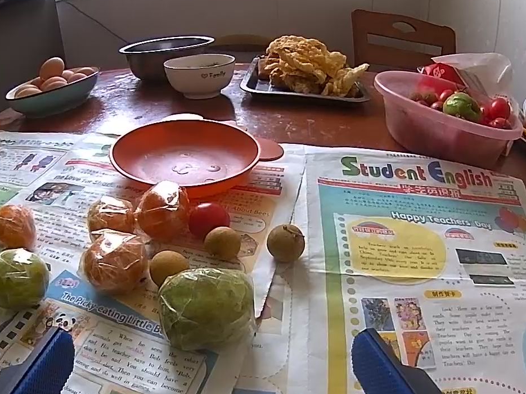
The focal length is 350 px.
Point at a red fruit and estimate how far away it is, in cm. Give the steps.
Position in the image: (208, 214)
Edge pixels: (189, 226), (225, 209)
Span in pixels = √((225 - 189)² + (226 - 209)²) = 40 px
Actual span ≈ 2.9 cm
Distance = focal length × actual span / span in pixels = 350 × 2.9 / 40 = 25.4 cm
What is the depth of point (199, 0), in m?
1.101
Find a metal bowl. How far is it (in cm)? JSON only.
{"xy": [146, 57], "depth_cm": 55.8}
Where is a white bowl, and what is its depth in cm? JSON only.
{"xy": [199, 75], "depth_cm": 47.2}
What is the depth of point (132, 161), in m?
0.343
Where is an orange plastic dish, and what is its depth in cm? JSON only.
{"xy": [208, 156], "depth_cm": 35.6}
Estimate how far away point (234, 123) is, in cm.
43.4
